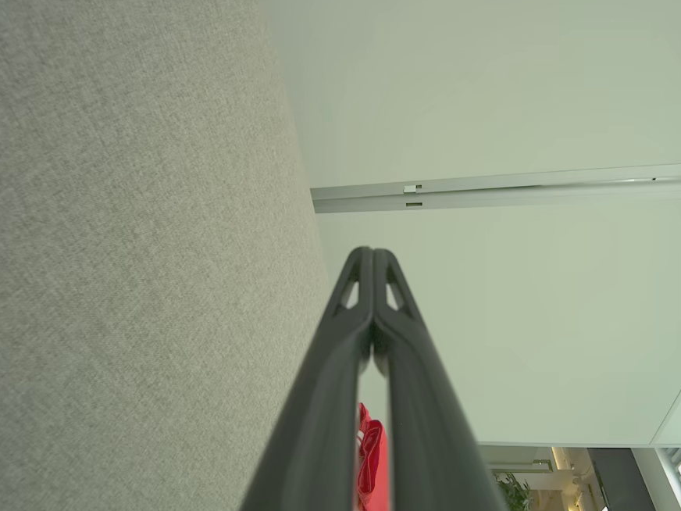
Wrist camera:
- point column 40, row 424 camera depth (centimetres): 13.8
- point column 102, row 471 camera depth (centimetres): 16.3
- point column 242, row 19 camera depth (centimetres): 28.0
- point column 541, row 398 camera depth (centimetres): 115.4
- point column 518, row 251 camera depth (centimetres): 83.8
